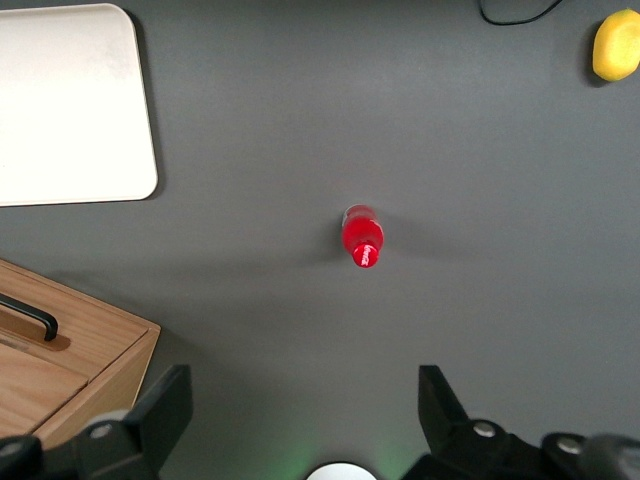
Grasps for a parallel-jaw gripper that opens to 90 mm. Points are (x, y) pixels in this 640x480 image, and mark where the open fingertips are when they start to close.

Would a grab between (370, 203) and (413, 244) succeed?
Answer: No

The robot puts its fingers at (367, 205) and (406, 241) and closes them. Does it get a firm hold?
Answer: No

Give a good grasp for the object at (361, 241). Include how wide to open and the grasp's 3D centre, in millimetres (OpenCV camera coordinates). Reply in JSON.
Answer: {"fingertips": [[332, 240], [398, 244]], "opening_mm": 74, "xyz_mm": [46, 2, 436]}

